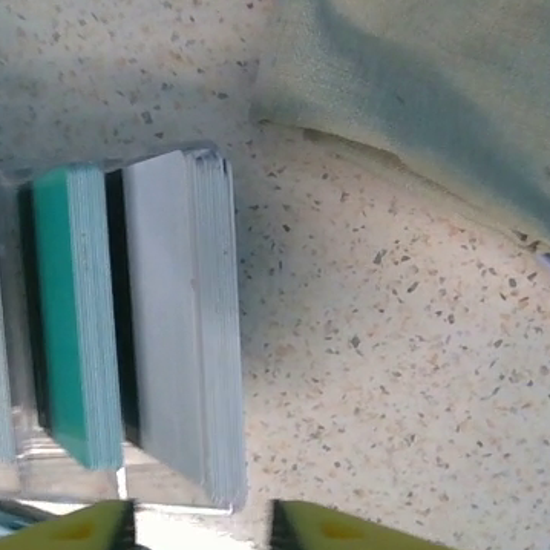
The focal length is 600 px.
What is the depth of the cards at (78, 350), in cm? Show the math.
Physical size ≈ 8.3 cm
Opposite edges: (66, 168), (87, 468)
Size in pixels = √((87 − 66)² + (468 − 168)²) = 301 px
Distance = focal length × physical size / size in pixels = 600 × 8.3 / 301 = 16.5 cm
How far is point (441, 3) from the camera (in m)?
0.17
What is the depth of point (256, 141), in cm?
21.6
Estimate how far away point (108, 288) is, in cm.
16.4
